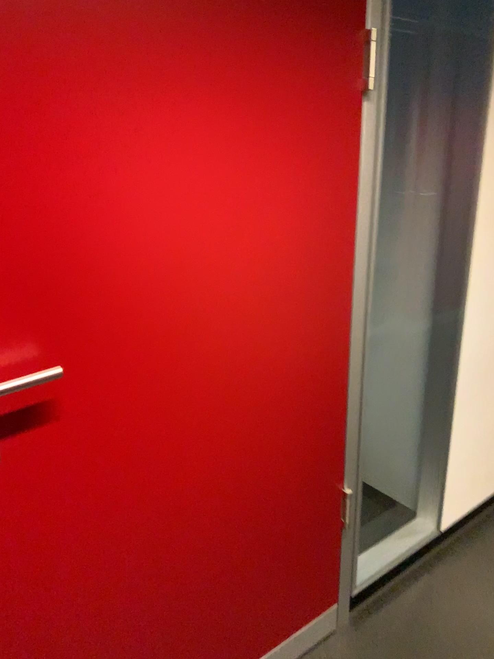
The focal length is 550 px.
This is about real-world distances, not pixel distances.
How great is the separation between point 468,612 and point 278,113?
1.60 meters

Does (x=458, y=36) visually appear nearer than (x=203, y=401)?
No

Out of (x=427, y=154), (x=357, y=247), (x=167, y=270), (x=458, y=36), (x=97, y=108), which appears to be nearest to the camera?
(x=97, y=108)

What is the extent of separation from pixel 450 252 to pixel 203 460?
1021 mm

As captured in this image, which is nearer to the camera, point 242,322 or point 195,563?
point 242,322

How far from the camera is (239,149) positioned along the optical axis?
1.04 meters

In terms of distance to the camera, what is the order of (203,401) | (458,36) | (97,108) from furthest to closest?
1. (458,36)
2. (203,401)
3. (97,108)

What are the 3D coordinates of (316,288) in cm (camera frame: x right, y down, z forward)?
(16, -8, 127)

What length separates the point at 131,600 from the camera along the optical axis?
1137mm

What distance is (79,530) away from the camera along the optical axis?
1022mm

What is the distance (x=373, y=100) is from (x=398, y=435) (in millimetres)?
1275

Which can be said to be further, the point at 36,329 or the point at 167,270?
the point at 167,270

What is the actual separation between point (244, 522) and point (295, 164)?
2.71 ft

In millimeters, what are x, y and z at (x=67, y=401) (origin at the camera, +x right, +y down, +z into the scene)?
(-308, 136, 945)

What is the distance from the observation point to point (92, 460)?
1.00 metres

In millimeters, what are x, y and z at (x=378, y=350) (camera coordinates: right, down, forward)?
(500, 105, 2076)

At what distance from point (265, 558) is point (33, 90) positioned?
1157mm

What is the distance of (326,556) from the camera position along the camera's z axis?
61.5 inches

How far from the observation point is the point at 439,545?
1981 mm

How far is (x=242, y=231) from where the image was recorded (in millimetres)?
1093

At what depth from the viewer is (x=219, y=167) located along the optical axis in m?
1.02

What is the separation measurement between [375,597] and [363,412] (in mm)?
660

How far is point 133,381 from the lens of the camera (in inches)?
40.1
